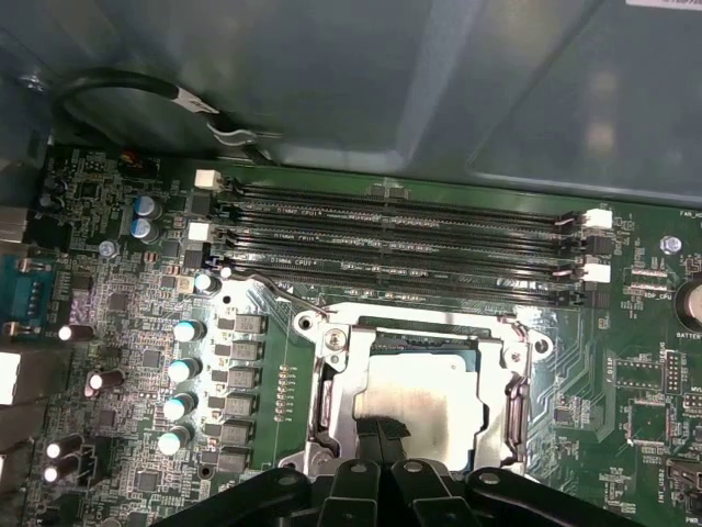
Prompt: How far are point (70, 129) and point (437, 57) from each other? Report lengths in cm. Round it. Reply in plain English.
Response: The straight-line distance between point (70, 129) and point (437, 57) is 12cm.

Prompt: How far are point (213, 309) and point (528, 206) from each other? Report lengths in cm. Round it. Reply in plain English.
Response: The straight-line distance between point (213, 309) and point (528, 206) is 13cm.

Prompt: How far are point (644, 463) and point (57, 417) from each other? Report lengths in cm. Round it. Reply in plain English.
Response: The straight-line distance between point (644, 463) and point (57, 417) is 23cm.

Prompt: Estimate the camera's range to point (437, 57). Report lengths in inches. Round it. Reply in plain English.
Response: The range from the camera to point (437, 57) is 4in.

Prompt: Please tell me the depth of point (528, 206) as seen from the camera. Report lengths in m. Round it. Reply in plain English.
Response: The distance from the camera to point (528, 206) is 0.18m.

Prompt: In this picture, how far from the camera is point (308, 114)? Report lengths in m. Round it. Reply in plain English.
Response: Along the camera's viewing axis, point (308, 114) is 0.14m out.

